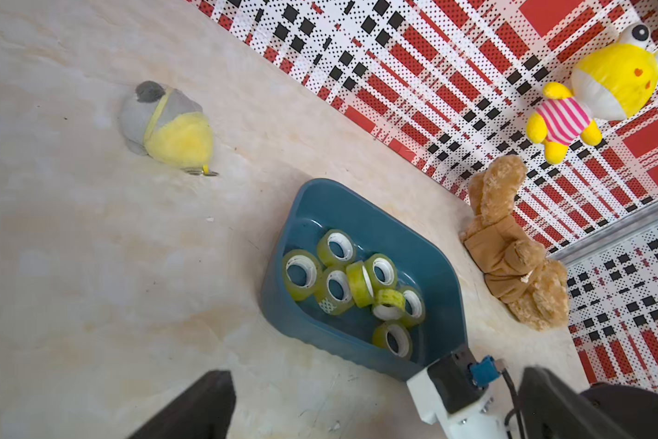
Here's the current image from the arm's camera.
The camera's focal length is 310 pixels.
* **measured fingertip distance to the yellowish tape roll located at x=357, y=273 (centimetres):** 26.4
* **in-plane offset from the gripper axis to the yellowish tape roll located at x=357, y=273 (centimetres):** 2.1 to the left, 13.5 down
